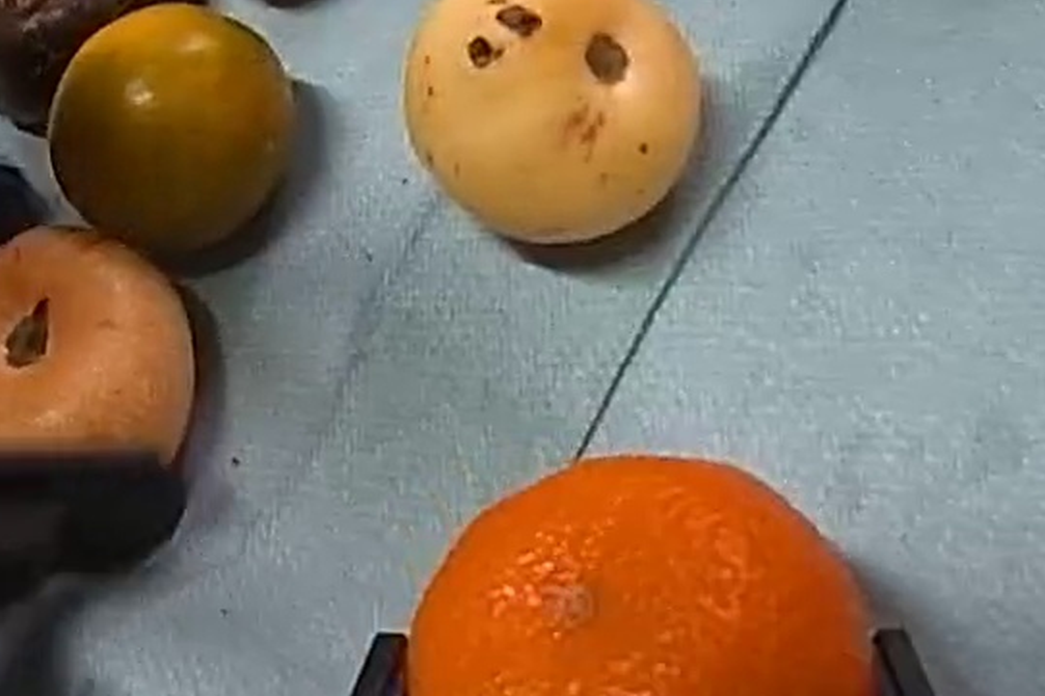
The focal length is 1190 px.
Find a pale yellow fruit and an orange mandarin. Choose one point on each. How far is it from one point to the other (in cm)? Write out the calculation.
Pale yellow fruit: at (556, 95), depth ~ 13.7 cm
Orange mandarin: at (639, 685), depth ~ 9.3 cm
Gap across the image ~ 5.8 cm
Depth gap = 13.7 - 9.3 = 4.4 cm
Straight-line distance = sqrt(gap across the image**2 + depth gap**2) = sqrt(5.8**2 + 4.4**2) = 7.3 cm
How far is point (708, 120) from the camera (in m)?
0.17
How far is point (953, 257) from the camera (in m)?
0.15
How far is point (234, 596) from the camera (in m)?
0.15
